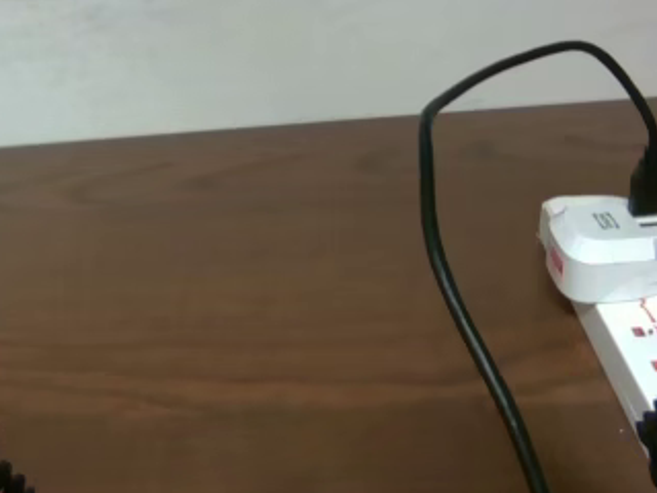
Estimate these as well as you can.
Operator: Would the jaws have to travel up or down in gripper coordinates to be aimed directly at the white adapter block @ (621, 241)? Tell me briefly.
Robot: Move the gripper down.
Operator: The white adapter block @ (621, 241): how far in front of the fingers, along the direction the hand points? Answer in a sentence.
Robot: To be level with the white adapter block @ (621, 241), the gripper must still advance 21.6 centimeters.
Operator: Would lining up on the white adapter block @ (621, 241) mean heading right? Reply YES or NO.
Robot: YES
